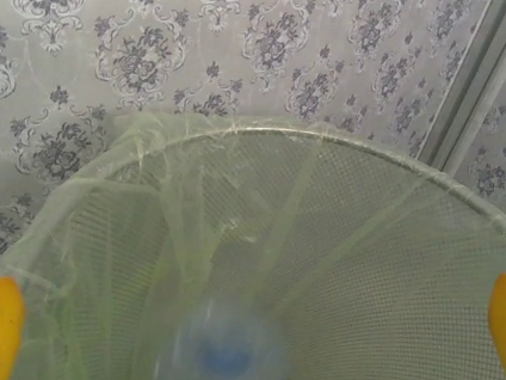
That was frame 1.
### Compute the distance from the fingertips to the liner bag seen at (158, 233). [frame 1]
~19.6 centimetres

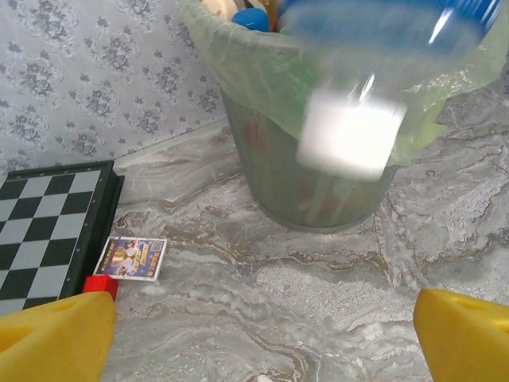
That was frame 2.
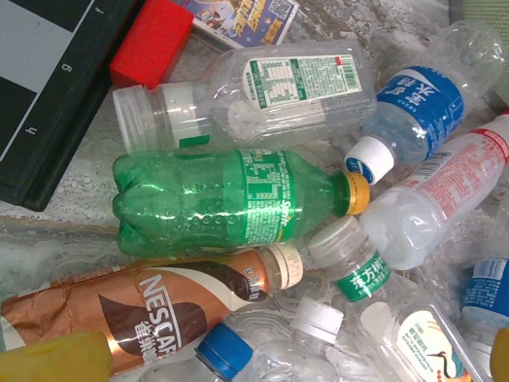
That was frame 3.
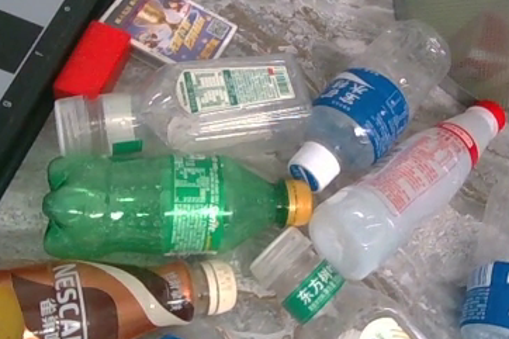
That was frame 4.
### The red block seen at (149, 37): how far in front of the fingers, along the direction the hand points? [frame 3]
~18.9 centimetres

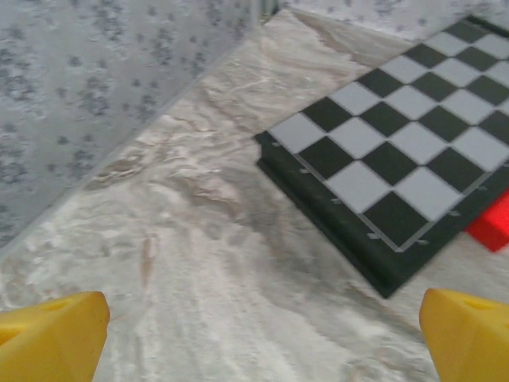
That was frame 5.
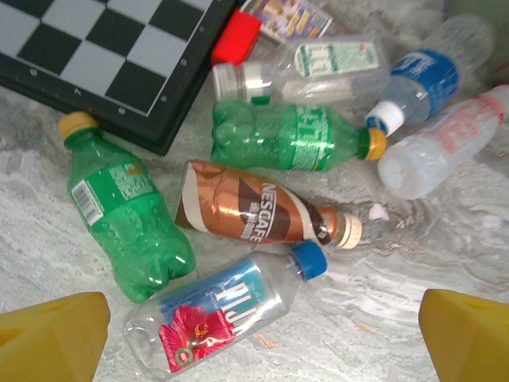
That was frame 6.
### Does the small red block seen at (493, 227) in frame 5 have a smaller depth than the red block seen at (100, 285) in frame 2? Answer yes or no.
yes

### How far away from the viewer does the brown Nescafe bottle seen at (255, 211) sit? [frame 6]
~24.4 centimetres

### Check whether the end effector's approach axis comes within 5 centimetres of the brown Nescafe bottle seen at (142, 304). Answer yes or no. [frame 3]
no

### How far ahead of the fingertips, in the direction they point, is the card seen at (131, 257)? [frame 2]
~26.7 centimetres

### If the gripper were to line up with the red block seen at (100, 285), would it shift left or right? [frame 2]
left

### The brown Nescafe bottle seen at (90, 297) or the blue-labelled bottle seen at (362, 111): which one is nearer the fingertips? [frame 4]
the brown Nescafe bottle

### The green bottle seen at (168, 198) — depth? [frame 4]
~31.4 centimetres

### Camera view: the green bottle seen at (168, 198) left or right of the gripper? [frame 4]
left

